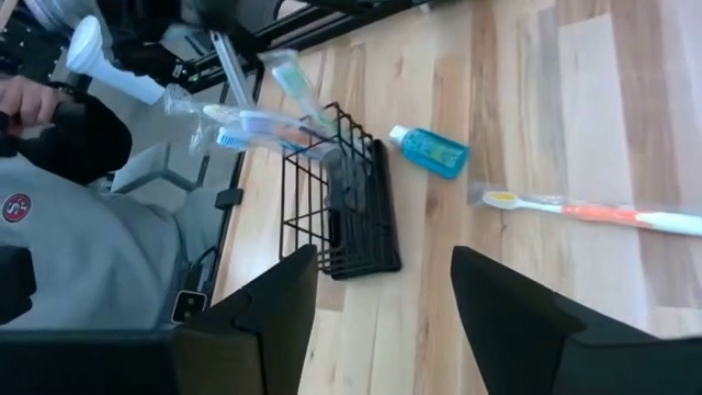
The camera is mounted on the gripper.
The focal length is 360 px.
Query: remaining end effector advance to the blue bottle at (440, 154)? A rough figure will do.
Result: 0.26 meters
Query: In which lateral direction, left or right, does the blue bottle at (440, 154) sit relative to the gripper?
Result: right
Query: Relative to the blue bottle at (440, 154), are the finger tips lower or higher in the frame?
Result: lower
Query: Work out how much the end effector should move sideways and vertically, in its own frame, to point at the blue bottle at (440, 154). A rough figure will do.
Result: 0.08 meters to the right, 0.03 meters down
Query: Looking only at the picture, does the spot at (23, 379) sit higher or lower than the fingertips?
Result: lower
